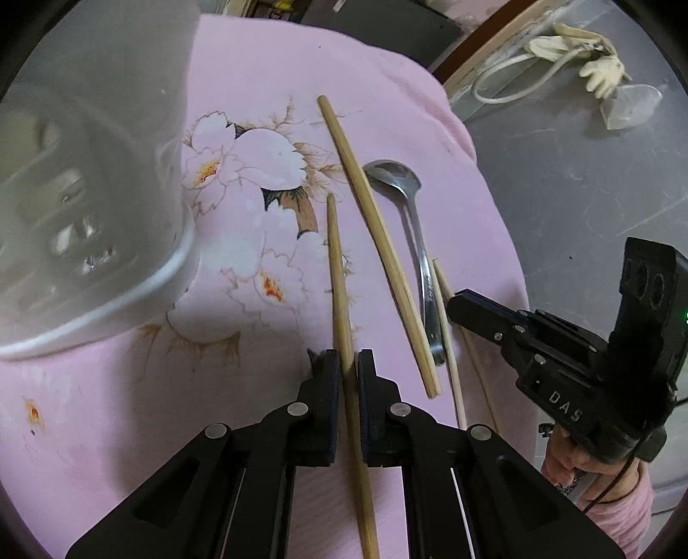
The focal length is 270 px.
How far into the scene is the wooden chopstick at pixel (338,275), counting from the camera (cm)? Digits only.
13.6
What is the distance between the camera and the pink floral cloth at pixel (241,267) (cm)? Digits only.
11.1
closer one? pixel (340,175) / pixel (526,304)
pixel (340,175)
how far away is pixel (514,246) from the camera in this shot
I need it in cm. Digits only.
67.4
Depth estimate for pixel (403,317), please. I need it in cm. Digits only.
14.9
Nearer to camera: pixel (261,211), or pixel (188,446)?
pixel (188,446)
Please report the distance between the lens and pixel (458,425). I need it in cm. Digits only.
14.4
